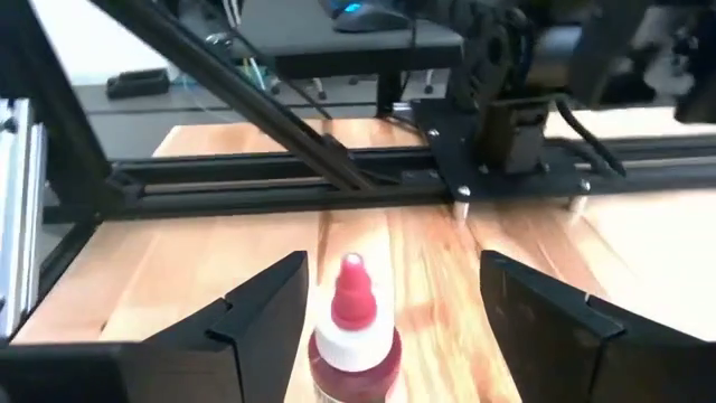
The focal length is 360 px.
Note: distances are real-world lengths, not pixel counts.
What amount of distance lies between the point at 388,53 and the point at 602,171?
1.113 ft

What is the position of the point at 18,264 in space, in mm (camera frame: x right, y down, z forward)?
(-219, 40, 228)

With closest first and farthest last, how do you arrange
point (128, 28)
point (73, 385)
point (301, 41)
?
point (73, 385) < point (128, 28) < point (301, 41)

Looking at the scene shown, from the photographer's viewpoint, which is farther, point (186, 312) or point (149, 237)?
point (149, 237)

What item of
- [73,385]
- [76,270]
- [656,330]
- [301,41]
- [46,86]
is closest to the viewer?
[73,385]

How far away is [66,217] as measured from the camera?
0.29 metres

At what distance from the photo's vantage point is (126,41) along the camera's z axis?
2.52m

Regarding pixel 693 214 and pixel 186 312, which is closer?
pixel 186 312

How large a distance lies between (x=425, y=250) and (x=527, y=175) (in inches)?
4.60

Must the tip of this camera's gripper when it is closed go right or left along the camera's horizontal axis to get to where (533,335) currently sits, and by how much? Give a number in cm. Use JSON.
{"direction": "right", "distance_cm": 2.6}

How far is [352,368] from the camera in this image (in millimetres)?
117

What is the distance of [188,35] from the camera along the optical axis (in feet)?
0.74

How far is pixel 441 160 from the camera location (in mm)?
331

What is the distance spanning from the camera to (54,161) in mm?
267

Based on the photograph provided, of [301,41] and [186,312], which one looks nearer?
[186,312]

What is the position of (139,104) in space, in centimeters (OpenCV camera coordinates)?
(-149.6, -64.7, 239.2)

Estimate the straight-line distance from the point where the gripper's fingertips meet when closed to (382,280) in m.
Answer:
0.15

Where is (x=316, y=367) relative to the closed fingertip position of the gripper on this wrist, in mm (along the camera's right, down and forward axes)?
(-27, 39, 16)

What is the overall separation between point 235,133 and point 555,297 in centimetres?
40.9

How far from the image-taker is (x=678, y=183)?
34.0 centimetres

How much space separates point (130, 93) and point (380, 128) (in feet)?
8.81

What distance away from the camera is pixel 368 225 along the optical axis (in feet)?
0.98

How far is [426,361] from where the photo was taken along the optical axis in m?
0.20

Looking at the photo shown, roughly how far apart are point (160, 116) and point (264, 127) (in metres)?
2.36

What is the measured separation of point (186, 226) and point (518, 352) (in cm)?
28.2

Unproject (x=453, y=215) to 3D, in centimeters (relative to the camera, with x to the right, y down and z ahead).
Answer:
(7.7, 1.2, 30.9)

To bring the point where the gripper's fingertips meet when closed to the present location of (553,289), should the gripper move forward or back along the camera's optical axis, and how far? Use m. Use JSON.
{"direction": "back", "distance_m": 0.032}
